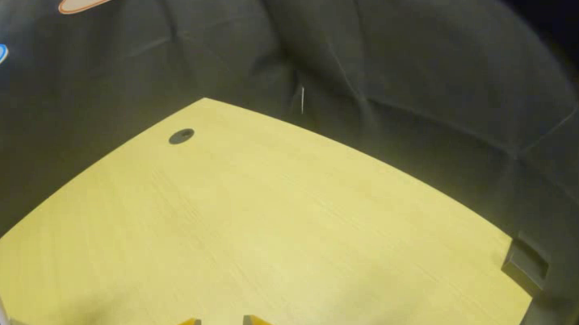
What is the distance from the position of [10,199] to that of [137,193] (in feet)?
1.25

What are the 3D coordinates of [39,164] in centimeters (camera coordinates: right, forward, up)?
(-53.3, 40.1, 3.9)

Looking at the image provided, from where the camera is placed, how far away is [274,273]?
0.23 metres

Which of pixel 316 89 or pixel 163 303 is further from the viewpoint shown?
pixel 316 89

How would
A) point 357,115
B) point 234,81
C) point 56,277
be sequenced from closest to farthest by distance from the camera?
point 56,277, point 357,115, point 234,81

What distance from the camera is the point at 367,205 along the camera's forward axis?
0.29 meters

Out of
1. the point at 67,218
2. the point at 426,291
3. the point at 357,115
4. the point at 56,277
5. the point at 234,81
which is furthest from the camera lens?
the point at 234,81

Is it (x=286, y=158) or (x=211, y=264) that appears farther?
(x=286, y=158)

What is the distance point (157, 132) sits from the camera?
55.8 cm

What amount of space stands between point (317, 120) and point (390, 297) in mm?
581

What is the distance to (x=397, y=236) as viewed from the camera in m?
0.25

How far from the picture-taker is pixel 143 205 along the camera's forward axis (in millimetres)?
342

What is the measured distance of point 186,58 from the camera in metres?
0.58

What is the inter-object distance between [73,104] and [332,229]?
564mm

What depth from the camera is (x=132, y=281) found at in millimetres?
227

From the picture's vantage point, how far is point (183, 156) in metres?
0.44

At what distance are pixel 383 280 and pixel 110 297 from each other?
0.955 ft

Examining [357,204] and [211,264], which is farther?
[357,204]

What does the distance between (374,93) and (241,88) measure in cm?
34.1

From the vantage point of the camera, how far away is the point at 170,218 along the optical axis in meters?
0.31

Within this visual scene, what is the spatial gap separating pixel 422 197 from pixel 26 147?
0.71m

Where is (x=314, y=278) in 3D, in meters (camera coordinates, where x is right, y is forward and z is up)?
(0.028, 0.220, -0.115)

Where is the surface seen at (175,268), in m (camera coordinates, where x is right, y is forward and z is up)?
(-0.118, 0.242, -0.125)
